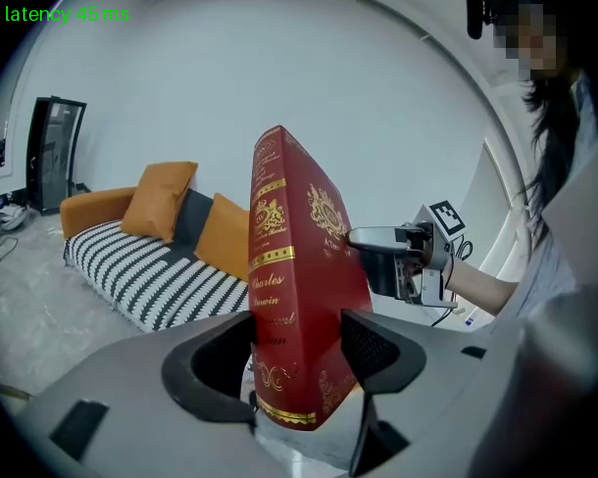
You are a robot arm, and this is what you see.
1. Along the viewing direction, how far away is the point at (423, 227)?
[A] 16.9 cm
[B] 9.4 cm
[A]
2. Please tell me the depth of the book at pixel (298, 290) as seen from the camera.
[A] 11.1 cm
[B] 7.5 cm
[B]
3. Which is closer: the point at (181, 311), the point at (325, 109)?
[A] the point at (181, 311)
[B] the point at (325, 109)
[A]
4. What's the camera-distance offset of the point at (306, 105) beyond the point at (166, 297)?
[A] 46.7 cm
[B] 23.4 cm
[B]
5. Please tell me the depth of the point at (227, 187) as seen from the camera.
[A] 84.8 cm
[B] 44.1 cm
[A]
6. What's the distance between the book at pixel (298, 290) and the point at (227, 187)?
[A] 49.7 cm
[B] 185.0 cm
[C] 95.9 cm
[C]
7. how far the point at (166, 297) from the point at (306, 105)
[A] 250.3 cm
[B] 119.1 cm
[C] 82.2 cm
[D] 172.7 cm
[B]
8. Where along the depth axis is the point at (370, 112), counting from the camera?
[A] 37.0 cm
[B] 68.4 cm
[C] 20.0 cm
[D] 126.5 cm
[B]
